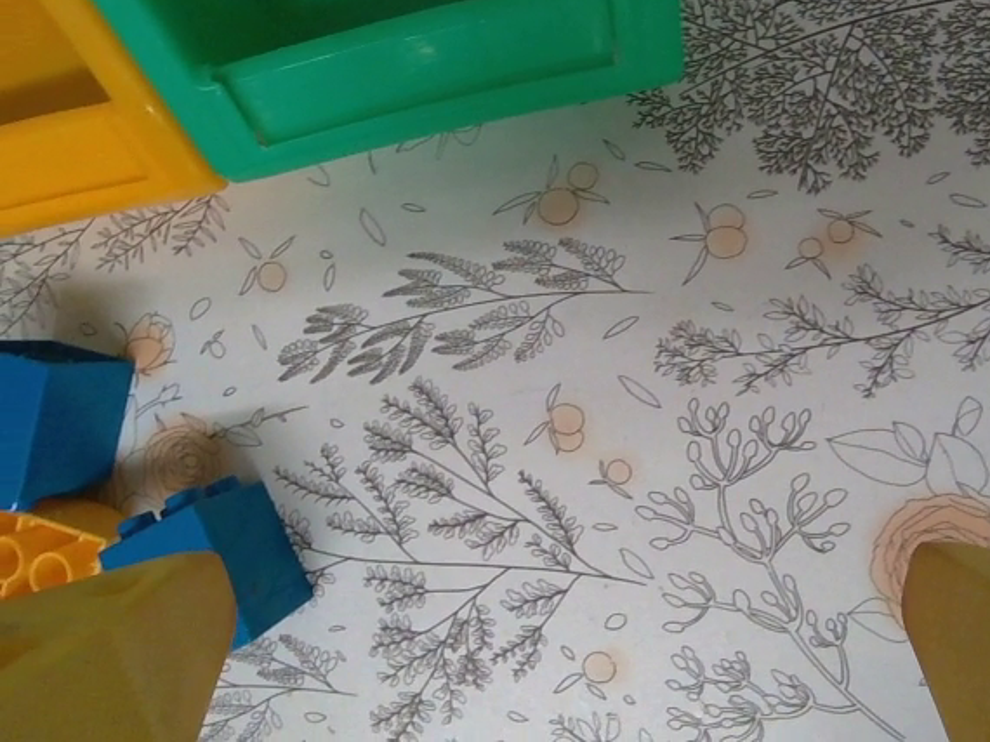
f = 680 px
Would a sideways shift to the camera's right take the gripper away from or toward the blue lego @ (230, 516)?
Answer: away from
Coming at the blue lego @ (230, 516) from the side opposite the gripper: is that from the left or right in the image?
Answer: left
